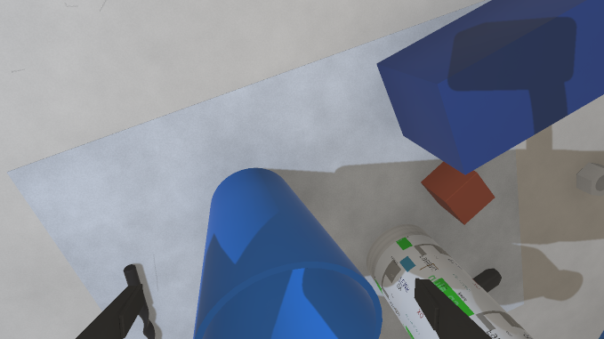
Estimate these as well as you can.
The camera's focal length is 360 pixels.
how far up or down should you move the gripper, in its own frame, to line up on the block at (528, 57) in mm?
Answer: 92 up
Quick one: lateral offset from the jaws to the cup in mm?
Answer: 6 left
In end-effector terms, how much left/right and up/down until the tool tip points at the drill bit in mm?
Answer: 96 left / 87 down
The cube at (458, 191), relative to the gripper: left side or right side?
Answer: right
